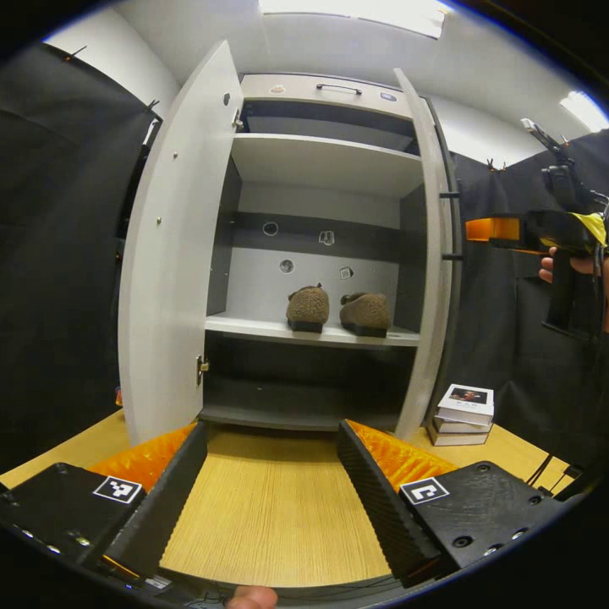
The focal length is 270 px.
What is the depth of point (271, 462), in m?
0.485
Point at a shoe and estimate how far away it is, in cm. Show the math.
Position in the image: (308, 301)
Edge pixels: (287, 308), (328, 308)
Apparent size = 328 − 287 = 41 px
Actual size ≈ 7.4 cm
Depth = focal length × actual size / apparent size = 270 × 7.4 / 41 = 48.7 cm
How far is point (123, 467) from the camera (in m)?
0.081
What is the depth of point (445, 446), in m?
0.522
